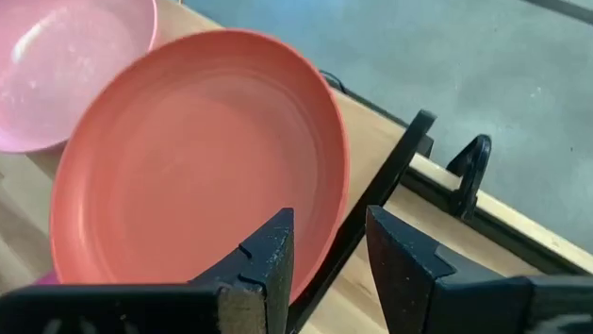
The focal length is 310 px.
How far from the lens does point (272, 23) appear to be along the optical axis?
1.570 metres

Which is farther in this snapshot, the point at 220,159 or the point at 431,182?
the point at 431,182

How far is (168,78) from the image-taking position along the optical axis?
0.219 metres

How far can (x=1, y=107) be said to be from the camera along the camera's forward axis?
0.298 meters

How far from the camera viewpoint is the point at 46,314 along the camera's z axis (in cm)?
3.6

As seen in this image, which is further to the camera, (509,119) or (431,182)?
(509,119)

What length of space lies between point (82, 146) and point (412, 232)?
21.9cm

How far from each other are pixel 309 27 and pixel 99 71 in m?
1.392

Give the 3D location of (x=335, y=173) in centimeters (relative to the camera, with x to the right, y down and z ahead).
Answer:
(2.1, 0.3, 16.4)

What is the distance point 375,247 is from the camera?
92 millimetres

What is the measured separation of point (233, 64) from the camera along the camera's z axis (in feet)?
0.690

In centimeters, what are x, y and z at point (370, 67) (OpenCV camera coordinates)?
(33.8, -45.6, 139.7)

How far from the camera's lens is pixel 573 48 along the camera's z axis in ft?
4.140

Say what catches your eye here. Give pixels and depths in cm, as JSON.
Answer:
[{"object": "terracotta orange plate", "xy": [198, 167], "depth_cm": 20.9}]

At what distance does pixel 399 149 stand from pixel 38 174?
51.0cm

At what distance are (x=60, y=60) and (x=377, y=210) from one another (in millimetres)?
351

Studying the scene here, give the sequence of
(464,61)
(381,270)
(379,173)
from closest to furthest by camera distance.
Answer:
(381,270) → (379,173) → (464,61)

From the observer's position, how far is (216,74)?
21.5cm
